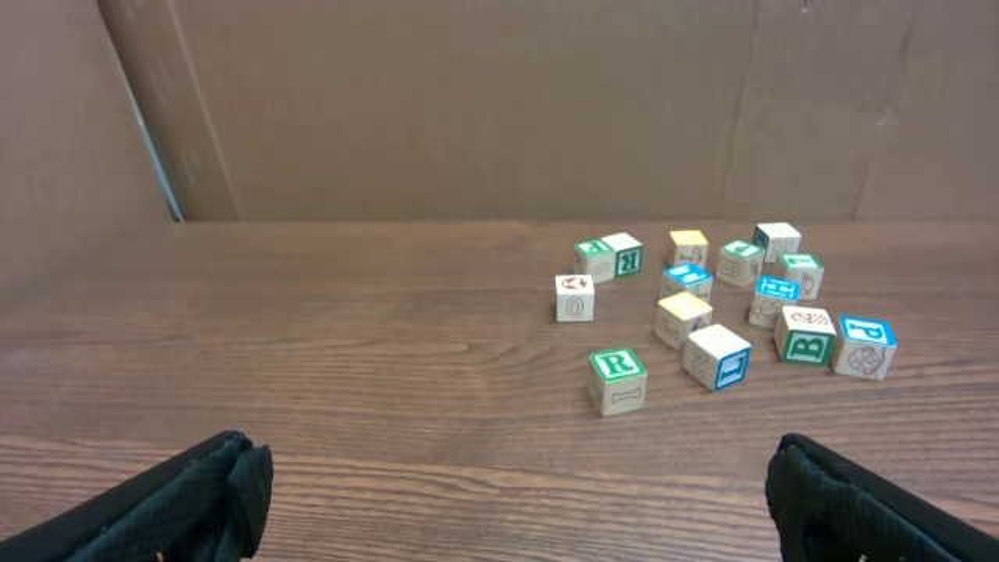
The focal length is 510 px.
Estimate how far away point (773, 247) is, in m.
0.48
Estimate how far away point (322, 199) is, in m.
0.67
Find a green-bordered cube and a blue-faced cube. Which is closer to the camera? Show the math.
Green-bordered cube: at (618, 377), depth ≈ 31.8 cm
Blue-faced cube: at (778, 291), depth ≈ 39.4 cm
Depths: 31.8 < 39.4
Closer: green-bordered cube
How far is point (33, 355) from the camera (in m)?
0.43
